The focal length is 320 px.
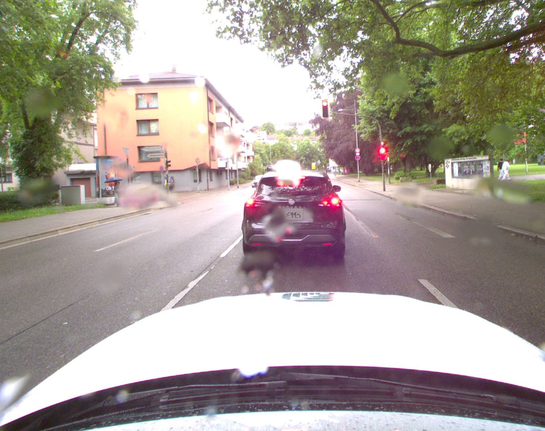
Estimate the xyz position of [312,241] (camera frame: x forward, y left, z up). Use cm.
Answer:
(530, -67, -40)

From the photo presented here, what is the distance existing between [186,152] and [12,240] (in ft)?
84.7

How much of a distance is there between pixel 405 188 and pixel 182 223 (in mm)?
17933

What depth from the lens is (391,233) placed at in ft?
25.5

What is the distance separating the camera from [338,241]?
209 inches

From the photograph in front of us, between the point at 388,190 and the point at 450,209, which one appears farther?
the point at 388,190

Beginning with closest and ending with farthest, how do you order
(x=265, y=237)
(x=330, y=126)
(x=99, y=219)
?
(x=265, y=237), (x=99, y=219), (x=330, y=126)

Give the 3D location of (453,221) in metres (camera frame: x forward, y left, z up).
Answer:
(9.13, -5.38, -0.20)

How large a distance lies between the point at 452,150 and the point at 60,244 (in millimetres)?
30963

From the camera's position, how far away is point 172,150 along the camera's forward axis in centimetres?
3441

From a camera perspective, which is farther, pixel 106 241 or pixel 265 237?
pixel 106 241

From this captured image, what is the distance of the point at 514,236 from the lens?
6.96 metres

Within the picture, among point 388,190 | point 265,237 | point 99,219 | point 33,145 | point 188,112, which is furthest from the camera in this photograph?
point 188,112

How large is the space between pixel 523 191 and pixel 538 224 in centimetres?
699

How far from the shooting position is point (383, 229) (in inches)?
330

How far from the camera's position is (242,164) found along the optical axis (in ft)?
175

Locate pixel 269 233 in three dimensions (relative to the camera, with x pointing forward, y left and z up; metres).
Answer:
(5.28, 0.02, -0.26)

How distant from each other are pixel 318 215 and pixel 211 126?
35.5 meters

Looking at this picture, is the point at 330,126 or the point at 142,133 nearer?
the point at 142,133

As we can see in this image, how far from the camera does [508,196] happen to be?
12.0m

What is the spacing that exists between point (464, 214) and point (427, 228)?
2617 millimetres

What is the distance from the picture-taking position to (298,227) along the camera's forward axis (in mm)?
5269

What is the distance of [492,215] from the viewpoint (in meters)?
8.95
